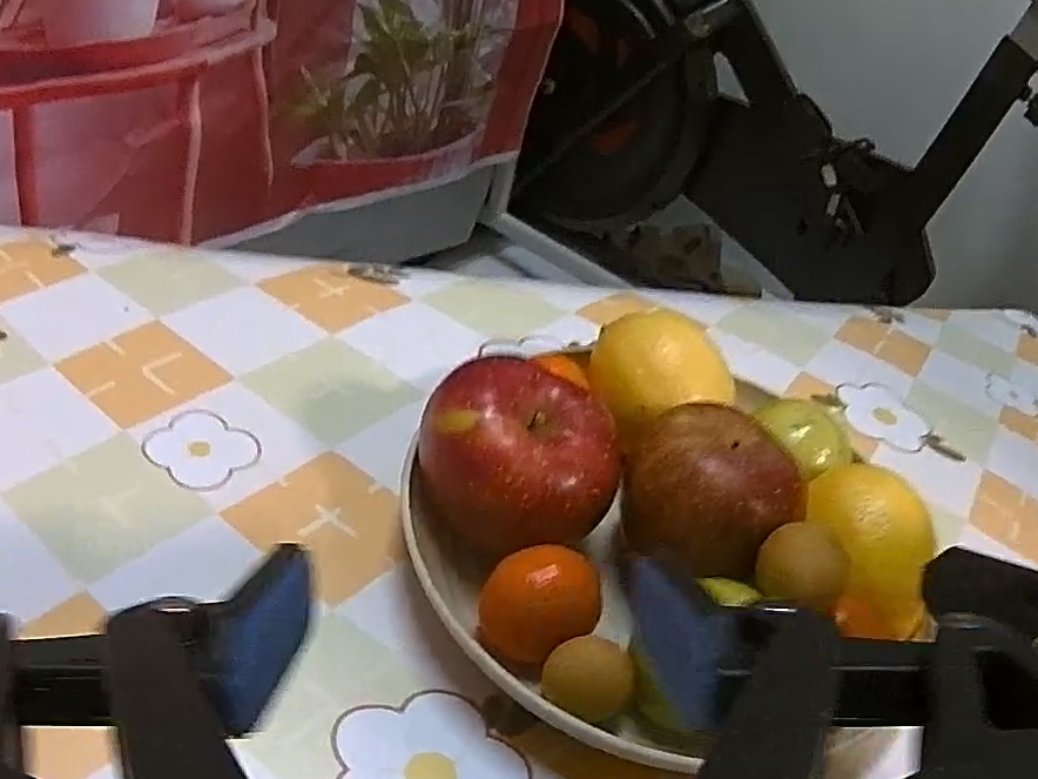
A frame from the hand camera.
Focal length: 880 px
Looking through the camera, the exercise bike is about 131.0 cm away.
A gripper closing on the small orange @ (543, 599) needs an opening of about 4.0 cm.
